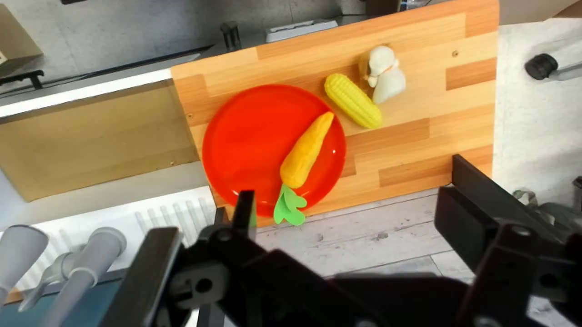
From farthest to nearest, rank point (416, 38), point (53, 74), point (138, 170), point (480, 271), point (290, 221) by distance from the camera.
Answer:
point (53, 74) → point (138, 170) → point (290, 221) → point (416, 38) → point (480, 271)

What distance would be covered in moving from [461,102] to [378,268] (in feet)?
0.790

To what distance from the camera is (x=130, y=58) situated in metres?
1.040

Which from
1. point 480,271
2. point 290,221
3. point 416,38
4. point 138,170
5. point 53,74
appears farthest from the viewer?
point 53,74

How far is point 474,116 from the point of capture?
44.6cm

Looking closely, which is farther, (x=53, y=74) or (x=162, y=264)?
(x=53, y=74)

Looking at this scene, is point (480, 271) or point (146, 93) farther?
point (146, 93)

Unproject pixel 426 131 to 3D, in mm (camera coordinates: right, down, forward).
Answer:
(182, -44, 451)

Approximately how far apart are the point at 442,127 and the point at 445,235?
0.334m

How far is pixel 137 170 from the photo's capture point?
21.65 inches

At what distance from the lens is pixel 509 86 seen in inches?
37.99

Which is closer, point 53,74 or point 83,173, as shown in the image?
point 83,173

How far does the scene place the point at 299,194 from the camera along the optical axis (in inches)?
18.53

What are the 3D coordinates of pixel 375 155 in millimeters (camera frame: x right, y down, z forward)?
(115, -13, 460)

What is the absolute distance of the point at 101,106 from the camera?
1.655ft

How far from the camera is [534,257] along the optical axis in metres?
0.096

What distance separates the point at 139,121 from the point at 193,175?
0.387 feet

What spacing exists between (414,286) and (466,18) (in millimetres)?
405

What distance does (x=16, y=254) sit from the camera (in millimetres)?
338

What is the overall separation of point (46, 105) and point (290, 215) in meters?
0.392

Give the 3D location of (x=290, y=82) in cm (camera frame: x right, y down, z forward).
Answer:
(-0.2, -10.2, 41.3)

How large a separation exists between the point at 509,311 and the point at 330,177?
38.4 centimetres

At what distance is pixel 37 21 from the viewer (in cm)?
97.5
